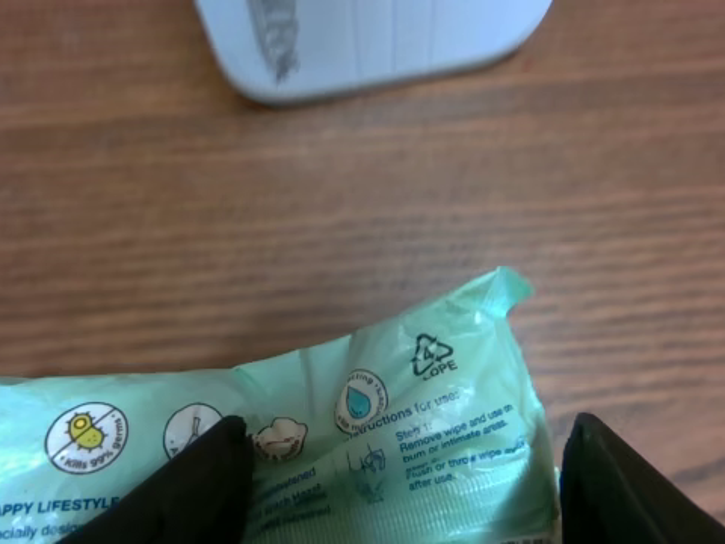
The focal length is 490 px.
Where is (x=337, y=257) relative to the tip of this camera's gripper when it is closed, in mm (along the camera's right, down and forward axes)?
(-8, -38, 34)

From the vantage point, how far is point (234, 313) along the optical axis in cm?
12.6

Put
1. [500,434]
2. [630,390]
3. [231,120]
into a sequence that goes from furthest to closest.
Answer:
[231,120] > [630,390] > [500,434]

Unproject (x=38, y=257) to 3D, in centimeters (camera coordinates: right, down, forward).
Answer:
(-8.6, -0.4, 13.1)

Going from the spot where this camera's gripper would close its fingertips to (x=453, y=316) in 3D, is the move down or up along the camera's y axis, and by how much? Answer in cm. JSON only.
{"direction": "up", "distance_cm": 2.5}

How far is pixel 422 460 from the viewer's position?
3.33 inches

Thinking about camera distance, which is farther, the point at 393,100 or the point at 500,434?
the point at 393,100

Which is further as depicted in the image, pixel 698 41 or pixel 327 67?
pixel 698 41

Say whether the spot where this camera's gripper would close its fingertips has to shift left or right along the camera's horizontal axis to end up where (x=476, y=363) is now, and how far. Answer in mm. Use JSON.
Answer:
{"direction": "right", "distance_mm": 20}

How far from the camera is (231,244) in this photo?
0.429ft

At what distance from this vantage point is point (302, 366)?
0.359 feet

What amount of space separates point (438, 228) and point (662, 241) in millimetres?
60

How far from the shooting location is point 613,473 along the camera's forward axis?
65 mm

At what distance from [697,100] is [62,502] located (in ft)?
0.607

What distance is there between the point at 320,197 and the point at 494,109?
5.7 centimetres

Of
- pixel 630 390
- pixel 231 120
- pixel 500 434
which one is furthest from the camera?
pixel 231 120

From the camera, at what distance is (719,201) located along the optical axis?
13.2cm

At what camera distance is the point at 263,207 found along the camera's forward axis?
0.134 metres

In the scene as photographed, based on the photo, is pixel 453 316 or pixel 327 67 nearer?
pixel 453 316

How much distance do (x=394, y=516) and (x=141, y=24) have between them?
154mm

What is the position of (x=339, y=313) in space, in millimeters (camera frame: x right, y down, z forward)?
(-6, 11, 125)

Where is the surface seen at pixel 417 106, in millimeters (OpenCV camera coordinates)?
(16, -48, 142)

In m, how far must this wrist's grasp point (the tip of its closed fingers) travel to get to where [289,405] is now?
0.020

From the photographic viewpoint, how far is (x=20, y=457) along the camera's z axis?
0.090 m

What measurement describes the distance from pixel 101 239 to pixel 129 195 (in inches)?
0.55

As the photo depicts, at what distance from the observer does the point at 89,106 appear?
0.143 meters
